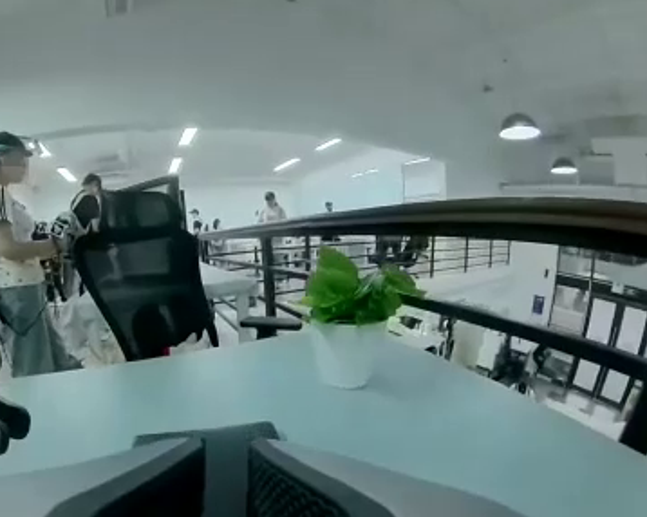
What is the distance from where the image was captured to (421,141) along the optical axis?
13.308ft

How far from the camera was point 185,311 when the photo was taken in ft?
2.917

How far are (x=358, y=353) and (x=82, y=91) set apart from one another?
3224mm

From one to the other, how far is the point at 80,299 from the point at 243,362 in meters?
0.922

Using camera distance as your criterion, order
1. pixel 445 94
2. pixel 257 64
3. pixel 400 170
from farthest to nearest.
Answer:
1. pixel 400 170
2. pixel 445 94
3. pixel 257 64

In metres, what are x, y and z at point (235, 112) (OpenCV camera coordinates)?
(-0.825, -1.565, 2.697)

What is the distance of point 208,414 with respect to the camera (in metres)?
0.271

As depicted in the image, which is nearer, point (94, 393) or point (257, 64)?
point (94, 393)

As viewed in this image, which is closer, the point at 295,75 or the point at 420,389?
the point at 420,389

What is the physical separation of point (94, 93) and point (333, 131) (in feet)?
8.602

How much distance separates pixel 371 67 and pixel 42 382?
4100 millimetres

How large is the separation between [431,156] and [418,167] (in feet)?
3.396

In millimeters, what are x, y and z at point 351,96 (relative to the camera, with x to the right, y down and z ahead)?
(423, -1945, 3290)

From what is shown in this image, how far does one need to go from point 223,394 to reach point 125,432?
0.451ft

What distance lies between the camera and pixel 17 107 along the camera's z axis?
144.9 cm

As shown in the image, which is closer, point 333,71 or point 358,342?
point 358,342

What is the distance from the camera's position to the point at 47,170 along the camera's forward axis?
3.134 meters

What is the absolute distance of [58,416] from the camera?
20.0 centimetres

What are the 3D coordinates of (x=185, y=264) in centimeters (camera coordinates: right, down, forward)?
(-51.7, 1.2, 95.2)

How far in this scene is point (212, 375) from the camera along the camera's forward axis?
0.367 m

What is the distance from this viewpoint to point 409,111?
3.756m

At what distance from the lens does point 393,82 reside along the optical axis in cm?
348.2

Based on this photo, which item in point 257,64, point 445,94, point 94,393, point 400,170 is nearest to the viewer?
point 94,393
